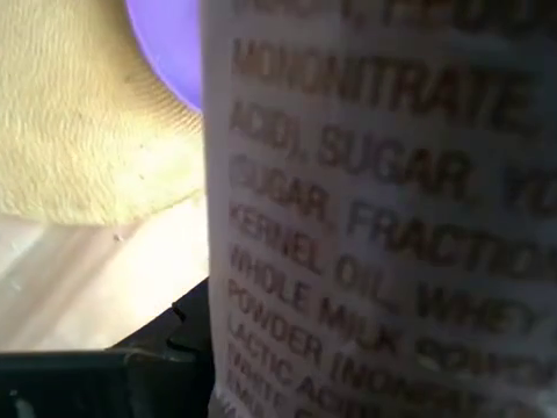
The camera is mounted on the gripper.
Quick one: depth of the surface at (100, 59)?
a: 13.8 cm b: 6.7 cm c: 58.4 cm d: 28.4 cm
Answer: d
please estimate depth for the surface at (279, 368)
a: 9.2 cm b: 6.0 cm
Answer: b
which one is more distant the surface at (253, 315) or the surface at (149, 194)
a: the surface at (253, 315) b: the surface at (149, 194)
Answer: b
